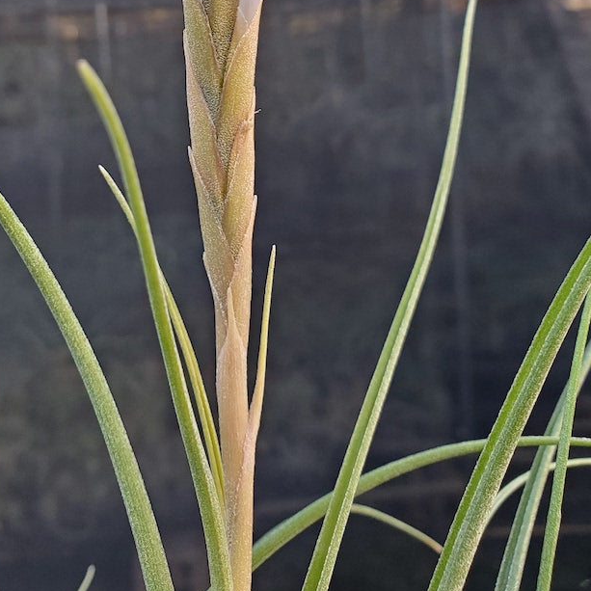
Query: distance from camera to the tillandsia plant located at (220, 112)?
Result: 23.9 cm
